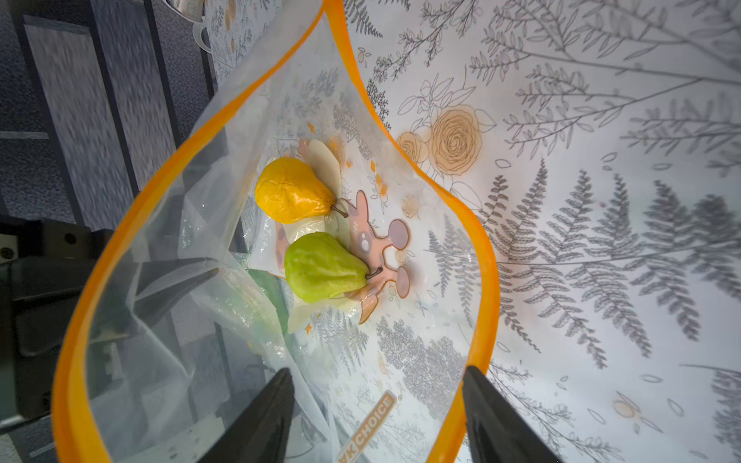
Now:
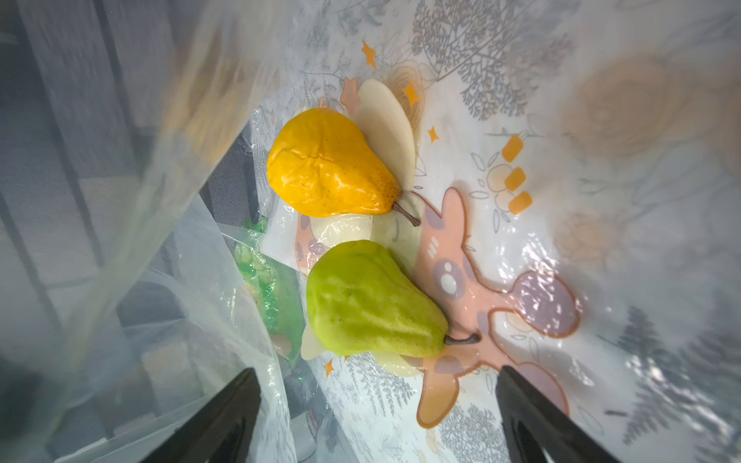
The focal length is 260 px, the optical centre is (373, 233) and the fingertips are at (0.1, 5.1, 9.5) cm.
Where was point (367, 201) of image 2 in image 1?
[315, 205]
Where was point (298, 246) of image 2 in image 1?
[277, 253]
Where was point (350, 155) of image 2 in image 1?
[303, 181]
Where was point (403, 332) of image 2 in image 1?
[342, 275]
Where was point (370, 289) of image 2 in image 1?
[321, 253]
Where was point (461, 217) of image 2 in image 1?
[365, 207]
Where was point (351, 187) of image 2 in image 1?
[305, 199]
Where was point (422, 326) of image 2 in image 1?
[351, 270]
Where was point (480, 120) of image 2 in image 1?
[367, 159]
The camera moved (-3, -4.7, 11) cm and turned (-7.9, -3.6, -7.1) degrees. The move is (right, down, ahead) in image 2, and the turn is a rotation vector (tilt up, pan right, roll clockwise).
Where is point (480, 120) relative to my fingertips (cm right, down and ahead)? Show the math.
Match in image 1: (367, 159)
Lens distortion: small
Without the rotation = (367, 159) rotated by (7.9, 3.6, 7.1) degrees = (395, 119)
Disparity in x = 395 - 480 = -85 px
Pixels from centre = 395 - 373 = 22 px
Depth = (focal length × move right - pixels from centre × move ahead) / disparity = (260 × (-3) - 22 × 11) / (-85) = (-780 - 242) / (-85) = -1022 / (-85) = 12.0 cm
Right of the camera ≈ 4.9 cm
Down from the camera ≈ -4.9 cm
Offset = (right, down, depth) - fingertips = (4.9, -4.9, 12.0) - (0.1, 5.1, 9.5) = (4.8, -10.0, 2.5) cm
Between the fingers? no
